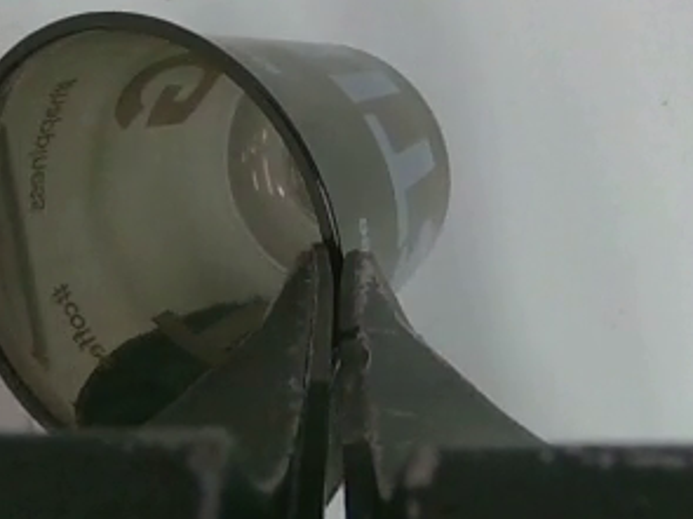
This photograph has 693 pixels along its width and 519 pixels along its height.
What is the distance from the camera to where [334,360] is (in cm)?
9.8

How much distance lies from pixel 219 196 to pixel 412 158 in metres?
0.054

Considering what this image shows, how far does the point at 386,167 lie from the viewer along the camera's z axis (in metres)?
0.190

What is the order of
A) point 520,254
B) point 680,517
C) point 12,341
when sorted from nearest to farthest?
point 680,517 < point 12,341 < point 520,254

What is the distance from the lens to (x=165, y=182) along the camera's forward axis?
0.223 meters

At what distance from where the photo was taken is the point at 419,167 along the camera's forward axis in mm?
223

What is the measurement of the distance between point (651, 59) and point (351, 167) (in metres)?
0.275

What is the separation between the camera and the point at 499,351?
0.423 meters

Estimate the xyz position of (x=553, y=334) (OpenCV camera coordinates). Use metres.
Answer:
(0.093, 0.033, 0.417)

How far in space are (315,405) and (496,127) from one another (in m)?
0.344

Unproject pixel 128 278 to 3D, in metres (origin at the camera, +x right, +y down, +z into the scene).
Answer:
(-0.049, 0.004, 0.208)

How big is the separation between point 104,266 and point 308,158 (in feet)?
0.248

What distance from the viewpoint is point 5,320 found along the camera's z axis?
0.602 feet

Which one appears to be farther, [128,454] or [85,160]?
[85,160]

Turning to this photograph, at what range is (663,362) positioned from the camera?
40.8 cm

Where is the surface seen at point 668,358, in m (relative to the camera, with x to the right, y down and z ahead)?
(0.141, 0.042, 0.407)

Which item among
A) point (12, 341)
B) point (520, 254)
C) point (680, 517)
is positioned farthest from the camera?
point (520, 254)

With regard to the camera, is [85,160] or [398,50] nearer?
[85,160]

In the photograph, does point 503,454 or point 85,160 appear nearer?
point 503,454

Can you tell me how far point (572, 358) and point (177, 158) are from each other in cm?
24.7

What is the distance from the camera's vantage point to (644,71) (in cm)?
39.6

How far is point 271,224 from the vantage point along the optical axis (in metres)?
0.245
